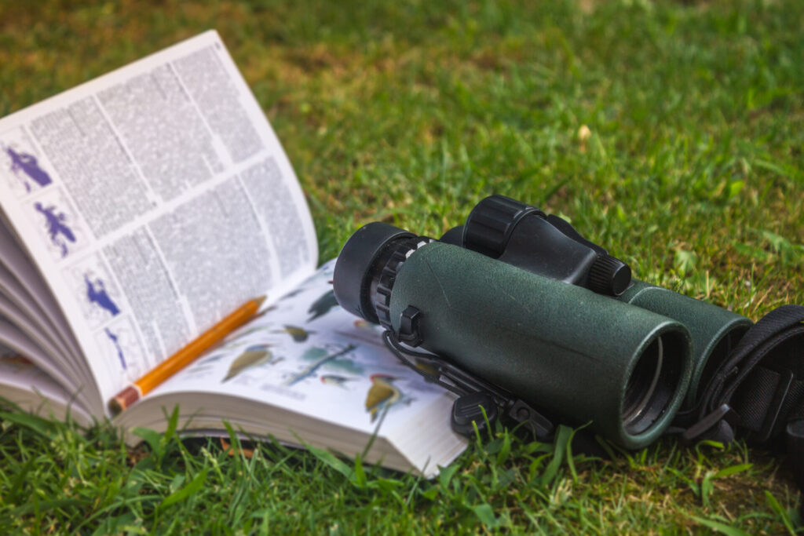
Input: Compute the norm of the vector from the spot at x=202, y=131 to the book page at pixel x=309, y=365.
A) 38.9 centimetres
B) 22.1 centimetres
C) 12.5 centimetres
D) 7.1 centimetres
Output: C
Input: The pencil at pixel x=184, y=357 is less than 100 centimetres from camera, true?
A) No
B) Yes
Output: B
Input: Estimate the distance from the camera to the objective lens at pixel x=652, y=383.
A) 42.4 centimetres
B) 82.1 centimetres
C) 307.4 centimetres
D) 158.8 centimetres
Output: A
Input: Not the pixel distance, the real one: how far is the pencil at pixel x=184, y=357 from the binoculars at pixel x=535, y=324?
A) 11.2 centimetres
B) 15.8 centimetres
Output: B
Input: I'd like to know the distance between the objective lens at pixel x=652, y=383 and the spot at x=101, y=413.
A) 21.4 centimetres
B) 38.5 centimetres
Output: A
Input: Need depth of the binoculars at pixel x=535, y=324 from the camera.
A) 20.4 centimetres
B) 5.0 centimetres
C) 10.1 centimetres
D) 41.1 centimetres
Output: D
